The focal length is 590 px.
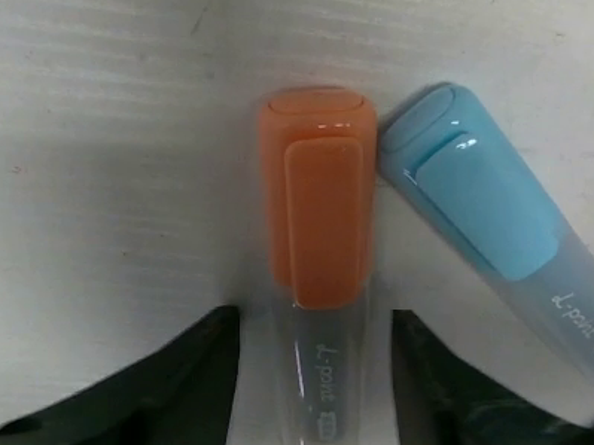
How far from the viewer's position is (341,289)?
127 mm

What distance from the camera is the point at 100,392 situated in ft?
0.298

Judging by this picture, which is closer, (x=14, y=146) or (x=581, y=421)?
(x=14, y=146)

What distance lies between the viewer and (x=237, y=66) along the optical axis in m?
0.116

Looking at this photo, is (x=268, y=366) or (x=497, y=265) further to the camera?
(x=268, y=366)

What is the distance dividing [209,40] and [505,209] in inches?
2.68

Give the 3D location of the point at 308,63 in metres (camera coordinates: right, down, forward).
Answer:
(0.003, -0.031, 0.116)

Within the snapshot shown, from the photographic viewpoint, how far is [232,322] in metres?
0.140

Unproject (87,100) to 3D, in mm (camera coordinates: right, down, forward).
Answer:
(-40, -23, 117)

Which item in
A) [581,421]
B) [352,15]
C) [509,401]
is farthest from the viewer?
[581,421]

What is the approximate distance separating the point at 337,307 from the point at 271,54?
0.056 m

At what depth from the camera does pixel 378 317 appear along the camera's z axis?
15.5cm

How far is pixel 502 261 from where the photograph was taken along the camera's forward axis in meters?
0.128

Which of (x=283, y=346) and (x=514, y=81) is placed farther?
(x=283, y=346)

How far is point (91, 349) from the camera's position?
152mm

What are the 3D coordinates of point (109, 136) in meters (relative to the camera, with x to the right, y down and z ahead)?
(-0.038, -0.017, 0.121)

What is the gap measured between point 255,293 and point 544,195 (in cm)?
7.2

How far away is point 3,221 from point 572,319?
0.136 meters

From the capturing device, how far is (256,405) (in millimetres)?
169

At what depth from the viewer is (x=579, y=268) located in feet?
0.455

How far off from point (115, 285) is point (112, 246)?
0.037 ft

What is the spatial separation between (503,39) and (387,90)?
2.5cm

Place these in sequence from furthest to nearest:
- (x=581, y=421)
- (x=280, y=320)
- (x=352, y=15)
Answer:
1. (x=581, y=421)
2. (x=280, y=320)
3. (x=352, y=15)
